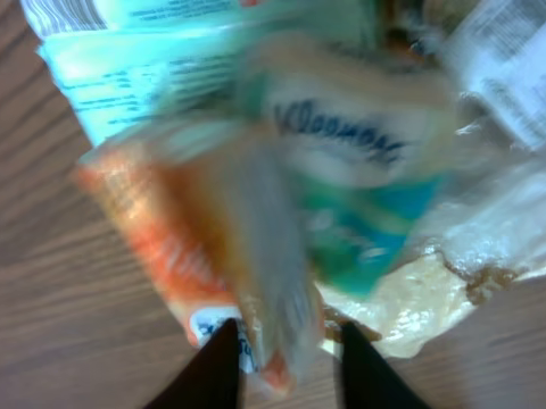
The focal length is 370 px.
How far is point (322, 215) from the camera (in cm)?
11.0
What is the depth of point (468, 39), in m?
0.105
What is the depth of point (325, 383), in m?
0.252
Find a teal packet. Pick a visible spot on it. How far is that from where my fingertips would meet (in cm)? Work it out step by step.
Where the fingertips would meet: pixel (293, 338), depth ≈ 9.5 cm
Teal packet: pixel (358, 109), depth ≈ 9.5 cm
Forward = object depth − fingertip depth = 9.5 − 9.5 = 0.0 cm
Right of the fingertips ≈ 1.7 cm
Down from the fingertips ≈ -5.9 cm
Total distance = √(forward² + right² + down²) = √(0.0² + 1.7² + (-5.9)²) = 6.1 cm
